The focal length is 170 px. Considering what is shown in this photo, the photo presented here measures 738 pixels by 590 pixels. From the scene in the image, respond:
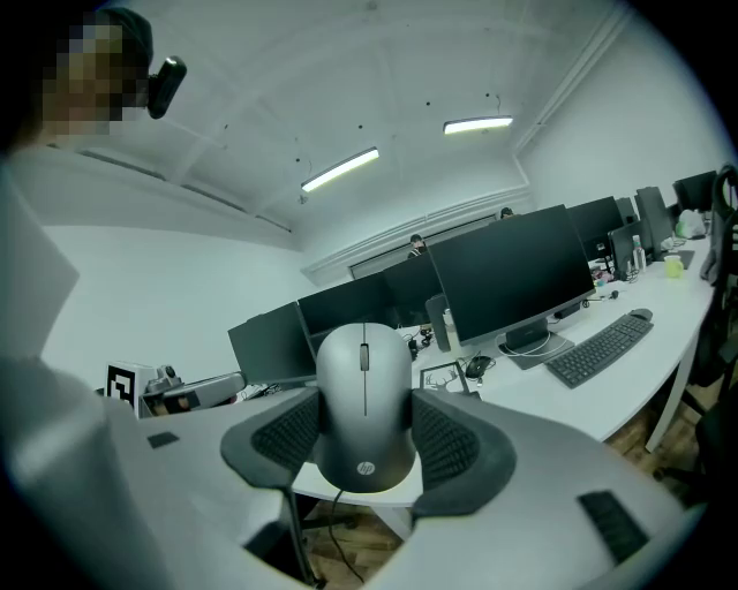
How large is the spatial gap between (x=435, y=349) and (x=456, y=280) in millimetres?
428

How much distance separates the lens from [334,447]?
78 millimetres

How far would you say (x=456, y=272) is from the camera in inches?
18.87

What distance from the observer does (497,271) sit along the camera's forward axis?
44.2cm

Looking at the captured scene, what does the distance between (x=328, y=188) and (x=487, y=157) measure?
340.0cm

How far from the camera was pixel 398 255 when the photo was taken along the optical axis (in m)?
3.656

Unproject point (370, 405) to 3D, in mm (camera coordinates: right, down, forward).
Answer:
(1, 57, 87)

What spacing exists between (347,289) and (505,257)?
2.614 feet

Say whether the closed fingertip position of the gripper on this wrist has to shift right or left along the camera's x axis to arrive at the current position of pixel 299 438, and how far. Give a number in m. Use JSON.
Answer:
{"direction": "left", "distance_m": 0.027}

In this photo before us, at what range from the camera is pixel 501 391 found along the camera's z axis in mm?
373

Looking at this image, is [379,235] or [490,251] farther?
[379,235]

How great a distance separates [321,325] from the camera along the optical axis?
0.980 meters

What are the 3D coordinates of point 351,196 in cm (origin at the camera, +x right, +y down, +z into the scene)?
(-37.2, -217.7, 332.6)

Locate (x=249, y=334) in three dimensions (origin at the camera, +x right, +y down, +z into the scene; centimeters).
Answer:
(-56.7, 16.5, 72.8)

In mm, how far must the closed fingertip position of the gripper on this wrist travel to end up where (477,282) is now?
492

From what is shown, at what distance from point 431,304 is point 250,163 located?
307.7cm

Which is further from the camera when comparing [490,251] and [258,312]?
[258,312]

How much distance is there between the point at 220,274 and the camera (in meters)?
1.796

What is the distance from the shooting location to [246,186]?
221.0cm

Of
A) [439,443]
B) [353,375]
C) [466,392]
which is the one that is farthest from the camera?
[466,392]

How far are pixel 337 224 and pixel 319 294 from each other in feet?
9.733

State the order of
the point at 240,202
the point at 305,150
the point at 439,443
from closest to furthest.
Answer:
the point at 439,443
the point at 305,150
the point at 240,202

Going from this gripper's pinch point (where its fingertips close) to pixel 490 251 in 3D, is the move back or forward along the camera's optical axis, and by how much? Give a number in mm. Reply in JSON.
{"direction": "forward", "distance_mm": 341}

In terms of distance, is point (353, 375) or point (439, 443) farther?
point (353, 375)

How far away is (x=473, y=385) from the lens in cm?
45.1

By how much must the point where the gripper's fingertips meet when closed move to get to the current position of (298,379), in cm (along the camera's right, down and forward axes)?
(-29.0, 28.1, 55.8)

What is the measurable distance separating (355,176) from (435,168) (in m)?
1.631
